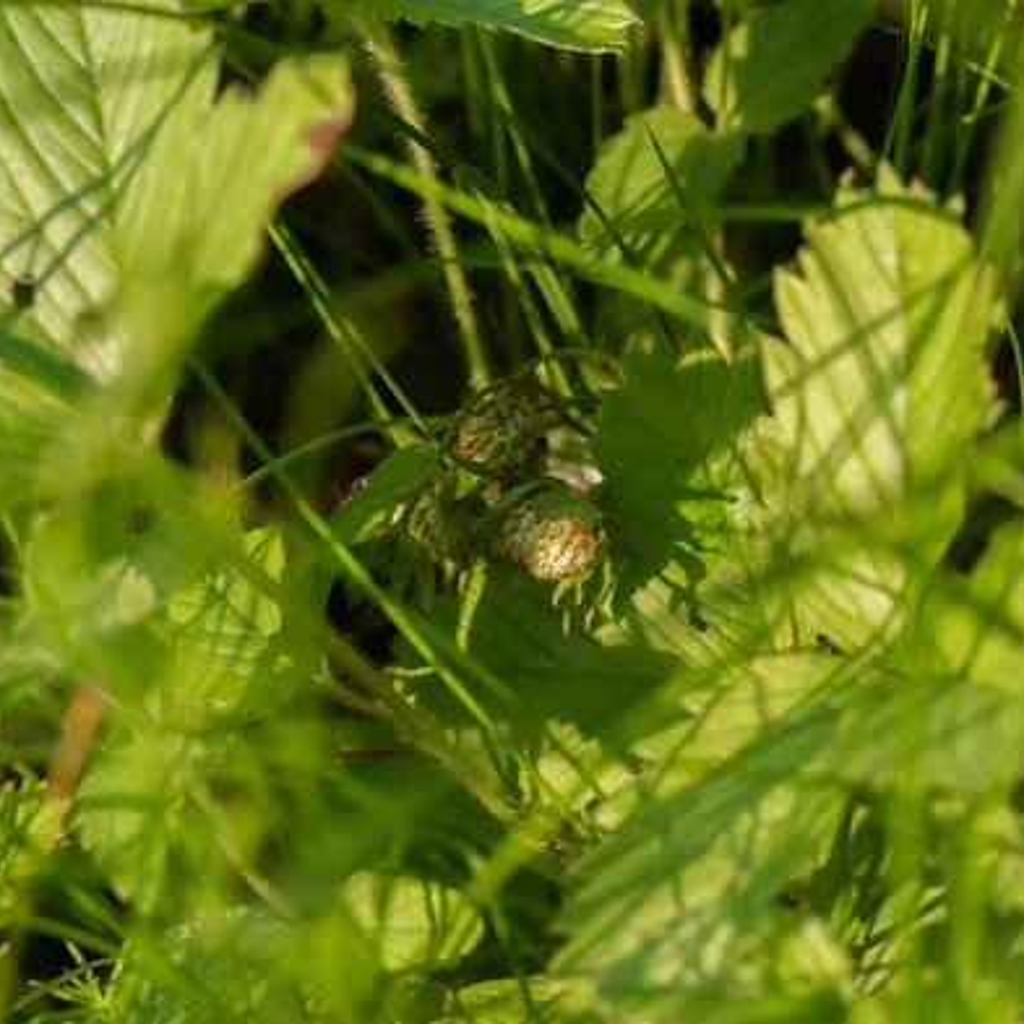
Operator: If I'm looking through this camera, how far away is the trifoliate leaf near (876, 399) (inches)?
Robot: 10.0 inches.
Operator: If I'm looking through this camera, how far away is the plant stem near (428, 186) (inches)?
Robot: 11.3 inches.
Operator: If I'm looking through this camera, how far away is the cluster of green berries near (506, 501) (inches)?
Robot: 11.1 inches.
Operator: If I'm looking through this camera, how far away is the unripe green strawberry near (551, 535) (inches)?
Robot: 11.1 inches.
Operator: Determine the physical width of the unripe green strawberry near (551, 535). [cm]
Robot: 0.9 centimeters.
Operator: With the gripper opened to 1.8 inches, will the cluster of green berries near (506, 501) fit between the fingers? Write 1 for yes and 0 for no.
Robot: 1
